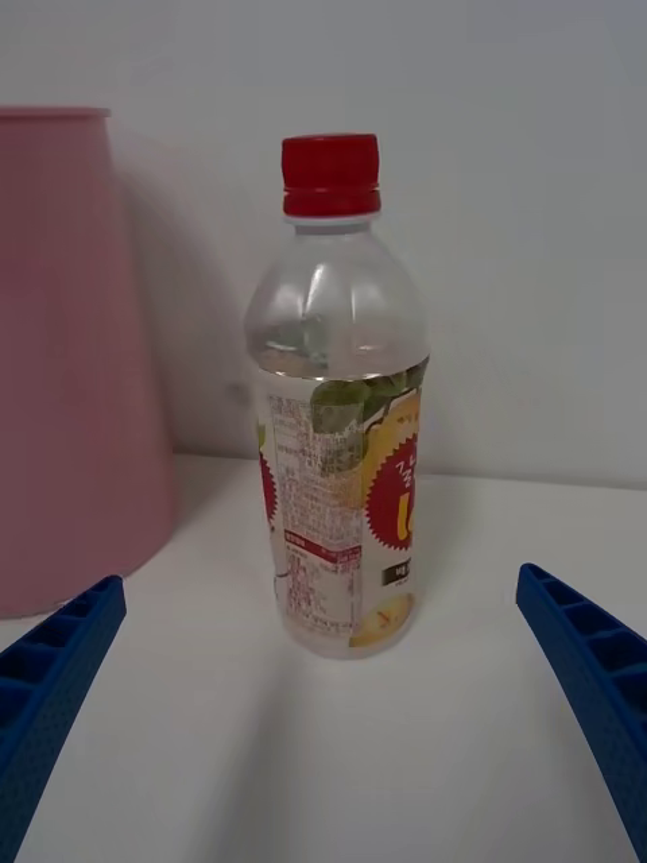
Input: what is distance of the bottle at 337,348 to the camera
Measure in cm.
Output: 17.0 centimetres.
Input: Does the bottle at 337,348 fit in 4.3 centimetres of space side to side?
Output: No.
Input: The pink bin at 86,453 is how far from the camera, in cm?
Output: 25.0 centimetres.
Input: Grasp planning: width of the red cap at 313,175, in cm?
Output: 2.9 centimetres.
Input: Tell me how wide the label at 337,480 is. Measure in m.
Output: 0.060 metres.
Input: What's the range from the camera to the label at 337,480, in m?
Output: 0.188 metres.
